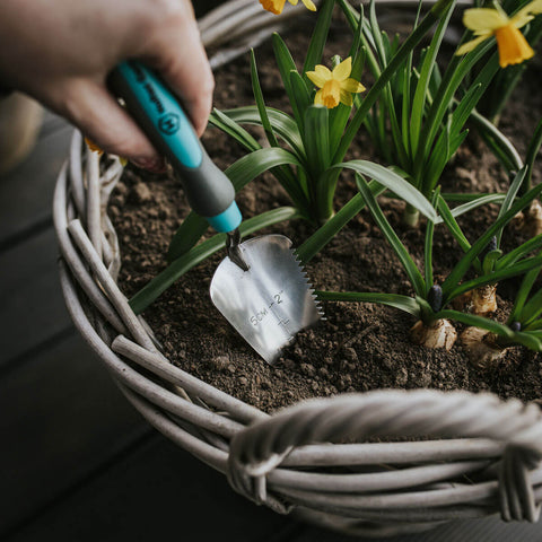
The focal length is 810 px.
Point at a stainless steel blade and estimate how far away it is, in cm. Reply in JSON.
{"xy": [265, 295], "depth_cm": 61.1}
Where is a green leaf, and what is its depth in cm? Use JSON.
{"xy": [203, 255], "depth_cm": 60.4}
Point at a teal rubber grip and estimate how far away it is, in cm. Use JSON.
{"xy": [177, 142], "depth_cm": 47.7}
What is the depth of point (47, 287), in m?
0.767
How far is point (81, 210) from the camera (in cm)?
61.5
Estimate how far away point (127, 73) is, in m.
0.447
